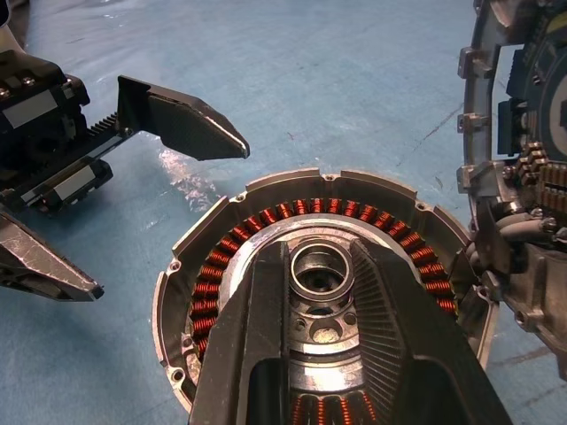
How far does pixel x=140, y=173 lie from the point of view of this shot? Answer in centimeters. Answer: 19.6 centimeters
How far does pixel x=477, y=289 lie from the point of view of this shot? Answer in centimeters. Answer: 8.4 centimeters
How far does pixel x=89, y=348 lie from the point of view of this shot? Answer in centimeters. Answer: 13.0 centimeters
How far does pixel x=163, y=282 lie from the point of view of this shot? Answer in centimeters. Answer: 9.6 centimeters
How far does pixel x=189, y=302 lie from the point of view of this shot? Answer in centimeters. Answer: 10.3 centimeters
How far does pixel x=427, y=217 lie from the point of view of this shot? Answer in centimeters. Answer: 10.4 centimeters
